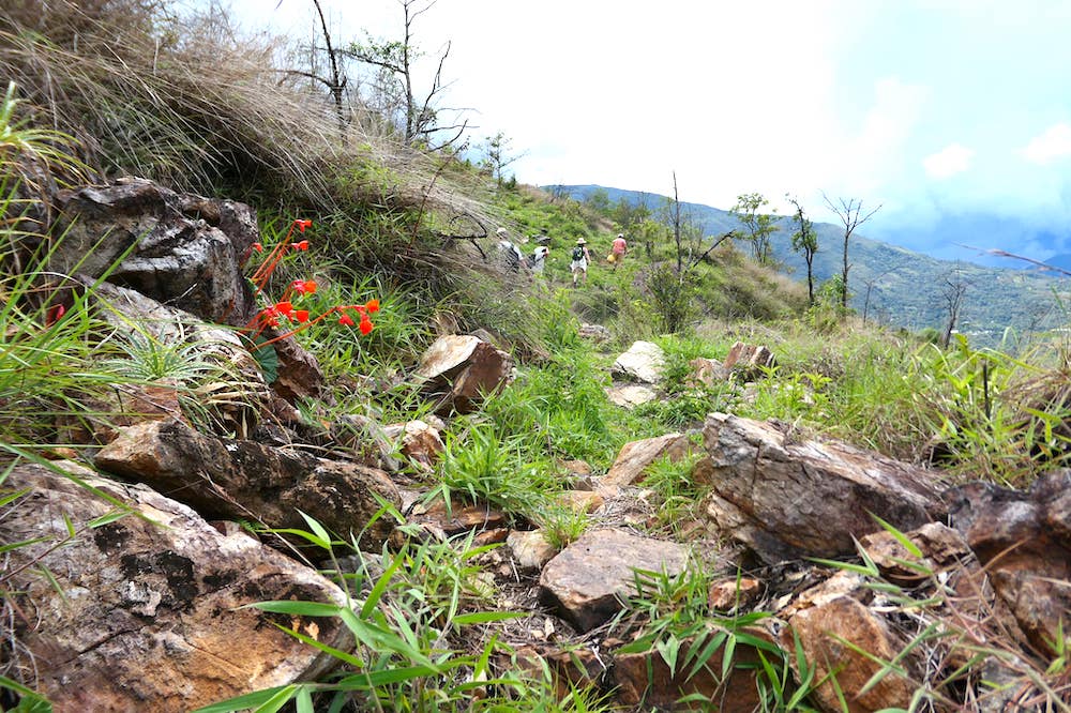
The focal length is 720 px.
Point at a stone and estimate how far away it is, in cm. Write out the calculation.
Pixel: (253, 481)
Endpoints: (103, 449), (398, 506)
Size in pixels = √((398 − 103)² + (506 − 449)²) = 300 px
Real size ≈ 42.2 cm
Depth = focal length × real size ÷ size in pixels = 720 × 42.2 ÷ 300 = 101.3 cm
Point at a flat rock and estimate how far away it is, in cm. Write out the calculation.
Pixel: (604, 573)
Endpoints: (546, 597), (682, 545)
Size in pixels = √((682 − 546)² + (597 − 545)²) = 146 px
Real size ≈ 24.1 cm
Depth = focal length × real size ÷ size in pixels = 720 × 24.1 ÷ 146 = 118.8 cm
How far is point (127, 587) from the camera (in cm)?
79.3
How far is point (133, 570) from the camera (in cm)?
80.5
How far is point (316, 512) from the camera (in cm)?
105.4
